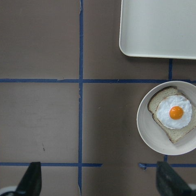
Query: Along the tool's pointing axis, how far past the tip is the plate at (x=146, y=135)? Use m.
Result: Around 0.349 metres
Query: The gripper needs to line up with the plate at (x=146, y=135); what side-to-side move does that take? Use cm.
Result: Right 16.0 centimetres
